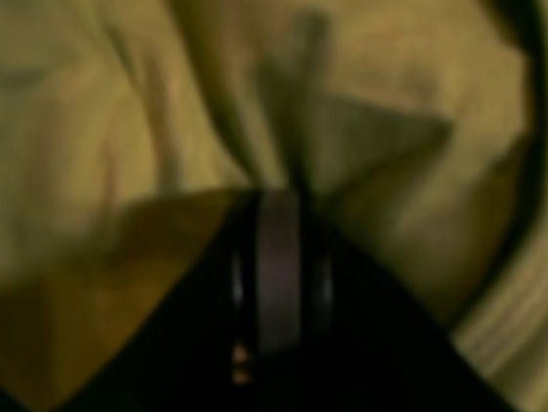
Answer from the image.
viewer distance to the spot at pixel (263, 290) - 9 centimetres
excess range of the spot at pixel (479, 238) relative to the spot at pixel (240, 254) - 2 centimetres
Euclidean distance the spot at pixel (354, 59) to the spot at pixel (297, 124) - 2 centimetres
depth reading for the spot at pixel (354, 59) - 11 centimetres
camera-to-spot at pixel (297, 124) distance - 12 centimetres
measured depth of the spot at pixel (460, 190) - 11 centimetres
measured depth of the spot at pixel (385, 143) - 12 centimetres
